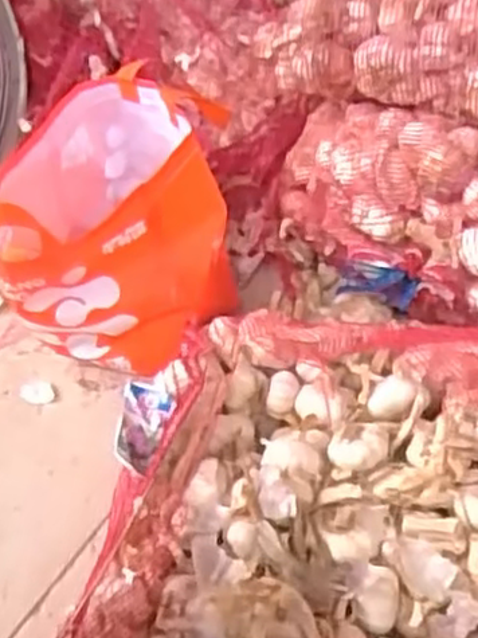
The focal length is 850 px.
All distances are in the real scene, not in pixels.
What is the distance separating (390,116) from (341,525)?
1.292 feet

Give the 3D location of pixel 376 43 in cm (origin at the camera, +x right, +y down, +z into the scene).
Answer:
(12.8, -25.7, 77.8)

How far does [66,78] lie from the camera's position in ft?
3.52

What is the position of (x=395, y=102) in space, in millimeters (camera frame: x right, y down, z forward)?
(149, -207, 803)

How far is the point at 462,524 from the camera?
0.66 m

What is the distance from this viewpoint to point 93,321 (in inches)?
33.62

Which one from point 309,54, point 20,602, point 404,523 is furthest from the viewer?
point 309,54

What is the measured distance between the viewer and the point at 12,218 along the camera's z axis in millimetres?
789

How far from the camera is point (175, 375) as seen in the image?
738 mm

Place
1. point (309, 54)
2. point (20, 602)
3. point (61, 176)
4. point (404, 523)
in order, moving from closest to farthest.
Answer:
point (404, 523)
point (20, 602)
point (309, 54)
point (61, 176)

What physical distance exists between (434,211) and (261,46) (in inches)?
9.73

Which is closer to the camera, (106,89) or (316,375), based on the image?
(316,375)

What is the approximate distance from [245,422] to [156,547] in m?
0.14

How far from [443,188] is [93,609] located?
46.4 cm

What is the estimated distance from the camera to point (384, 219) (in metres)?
0.81

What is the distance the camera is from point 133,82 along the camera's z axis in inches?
34.44

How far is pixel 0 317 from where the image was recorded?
1013mm

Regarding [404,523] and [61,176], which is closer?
[404,523]

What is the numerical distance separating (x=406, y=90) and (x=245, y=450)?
0.36 m

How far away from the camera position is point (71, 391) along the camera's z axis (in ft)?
3.02

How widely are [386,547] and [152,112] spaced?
1.619 feet

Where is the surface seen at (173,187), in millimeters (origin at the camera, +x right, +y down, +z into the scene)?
(-62, -126, 796)

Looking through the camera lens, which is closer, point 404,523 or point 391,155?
point 404,523
